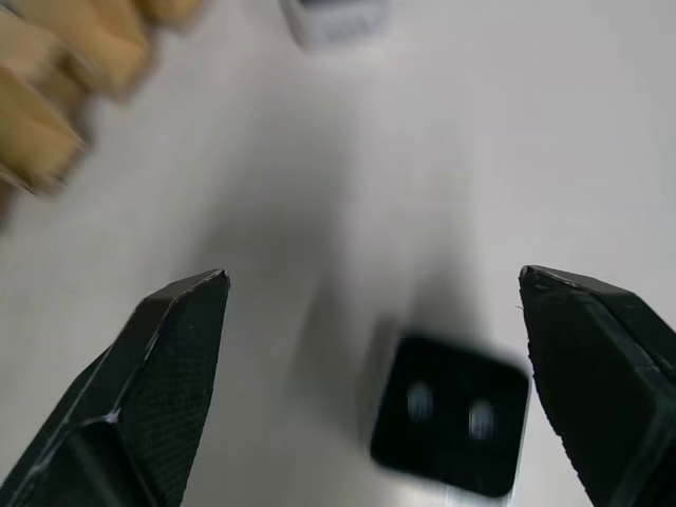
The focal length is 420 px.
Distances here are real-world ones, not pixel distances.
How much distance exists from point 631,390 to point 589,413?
0.039ft

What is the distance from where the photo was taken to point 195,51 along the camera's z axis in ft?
0.611

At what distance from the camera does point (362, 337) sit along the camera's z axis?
14.3cm

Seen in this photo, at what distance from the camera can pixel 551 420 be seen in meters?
0.082

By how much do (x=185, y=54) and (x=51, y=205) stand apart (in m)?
0.086

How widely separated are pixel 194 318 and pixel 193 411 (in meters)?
0.017

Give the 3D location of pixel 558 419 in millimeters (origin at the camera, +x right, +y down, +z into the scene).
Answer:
(43, 33, 80)

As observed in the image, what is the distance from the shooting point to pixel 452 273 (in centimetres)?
15.5

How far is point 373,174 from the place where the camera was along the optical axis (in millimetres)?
170

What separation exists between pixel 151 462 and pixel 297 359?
0.259 ft

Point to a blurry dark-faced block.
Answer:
(454, 417)

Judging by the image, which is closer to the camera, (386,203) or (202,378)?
(202,378)

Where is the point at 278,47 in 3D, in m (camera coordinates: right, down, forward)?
(-0.025, -0.094, 0.191)

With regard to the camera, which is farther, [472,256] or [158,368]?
[472,256]

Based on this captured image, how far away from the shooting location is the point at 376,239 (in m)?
0.160

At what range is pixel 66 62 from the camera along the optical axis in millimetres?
146

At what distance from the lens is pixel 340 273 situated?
153mm

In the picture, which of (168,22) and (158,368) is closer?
(158,368)
